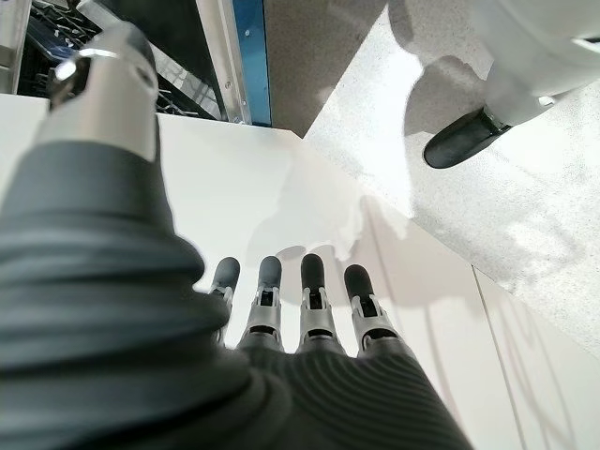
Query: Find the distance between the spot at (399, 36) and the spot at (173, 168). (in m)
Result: Roughly 0.506 m in a straight line.
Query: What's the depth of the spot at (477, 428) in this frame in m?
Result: 0.180 m or so.
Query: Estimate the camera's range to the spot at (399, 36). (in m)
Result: Depth: 0.535 m.
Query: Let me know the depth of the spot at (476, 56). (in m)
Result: 0.492 m.
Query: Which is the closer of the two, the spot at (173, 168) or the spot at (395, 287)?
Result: The spot at (173, 168) is the nearer one.
